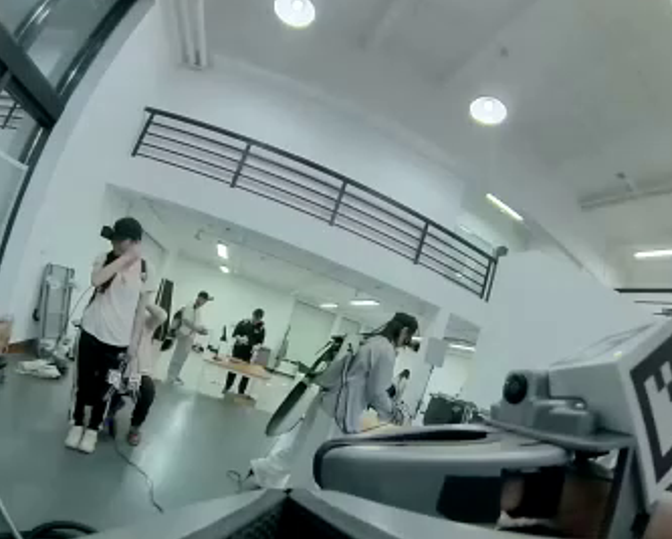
the surface at [378, 217] distance from viewpoint:
16.4 feet
range to the surface at [519, 184]:
18.2 feet
estimated 3D distance, the surface at [541, 164] to the surface at [519, 184]:
2.0 feet
distance camera to the surface at [55, 410]:
5.2 feet
